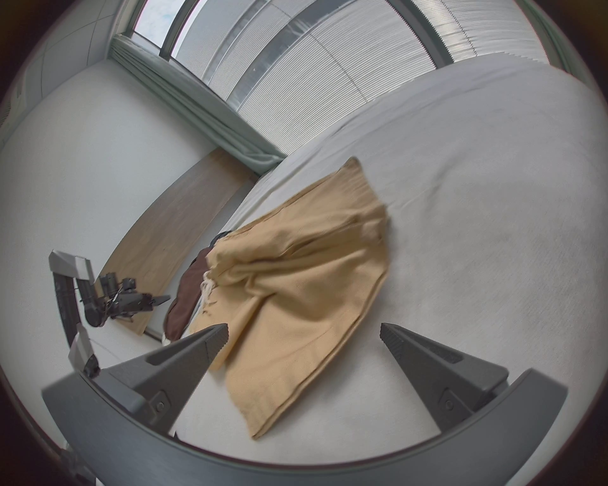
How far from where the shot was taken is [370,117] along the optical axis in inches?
17.62

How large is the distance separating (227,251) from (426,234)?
25.3cm

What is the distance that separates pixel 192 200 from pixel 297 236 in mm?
1162

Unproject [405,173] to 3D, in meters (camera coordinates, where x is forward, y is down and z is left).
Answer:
(0.169, -0.083, -0.122)

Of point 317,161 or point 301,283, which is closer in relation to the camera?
point 301,283

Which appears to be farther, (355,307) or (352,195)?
(352,195)

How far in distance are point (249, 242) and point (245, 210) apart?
2.228 ft

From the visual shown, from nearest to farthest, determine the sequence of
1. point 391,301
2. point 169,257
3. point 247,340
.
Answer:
point 391,301 → point 247,340 → point 169,257

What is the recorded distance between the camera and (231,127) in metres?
1.030

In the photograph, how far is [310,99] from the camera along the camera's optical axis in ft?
2.844

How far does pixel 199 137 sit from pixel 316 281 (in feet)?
5.380

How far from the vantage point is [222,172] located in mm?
1177

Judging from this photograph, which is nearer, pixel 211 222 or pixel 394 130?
pixel 394 130

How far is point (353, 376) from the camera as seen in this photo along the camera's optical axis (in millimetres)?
89

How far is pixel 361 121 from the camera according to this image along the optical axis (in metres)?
0.478

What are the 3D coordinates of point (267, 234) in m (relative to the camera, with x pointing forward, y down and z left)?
(0.185, -0.010, 0.041)

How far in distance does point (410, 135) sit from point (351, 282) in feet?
0.874

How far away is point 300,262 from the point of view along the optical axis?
0.527 ft

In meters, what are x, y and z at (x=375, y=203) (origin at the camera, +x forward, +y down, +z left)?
(0.164, -0.043, -0.076)

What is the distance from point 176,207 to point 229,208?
38.7 cm

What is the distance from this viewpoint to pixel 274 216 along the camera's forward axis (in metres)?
0.405

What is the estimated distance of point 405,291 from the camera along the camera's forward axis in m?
0.101

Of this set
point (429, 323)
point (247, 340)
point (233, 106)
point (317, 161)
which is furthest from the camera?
point (233, 106)
